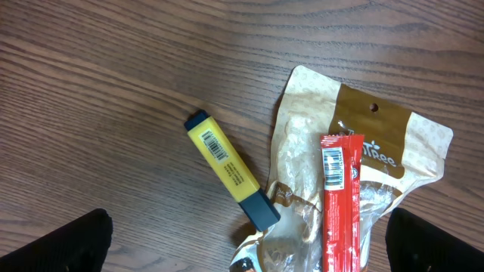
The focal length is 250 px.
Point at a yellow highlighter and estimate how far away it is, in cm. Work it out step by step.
Position in the image: (207, 136)
Opposite edges: (193, 116), (271, 225)
Size in pixels = √((271 - 193)² + (225 - 116)²) = 134 px
Physical size ≈ 11.6 cm
Distance = focal length · physical size / size in pixels = 250 · 11.6 / 134 = 21.6 cm
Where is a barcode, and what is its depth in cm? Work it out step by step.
Position in the image: (333, 165)
Opposite edges: (332, 148), (335, 190)
Size in pixels = √((335 - 332)² + (190 - 148)²) = 42 px
Physical size ≈ 3.2 cm
Distance = focal length · physical size / size in pixels = 250 · 3.2 / 42 = 19.0 cm
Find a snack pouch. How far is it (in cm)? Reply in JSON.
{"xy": [325, 108], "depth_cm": 20.5}
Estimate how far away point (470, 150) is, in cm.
23.0
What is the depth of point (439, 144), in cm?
21.9
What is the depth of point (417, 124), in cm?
21.8
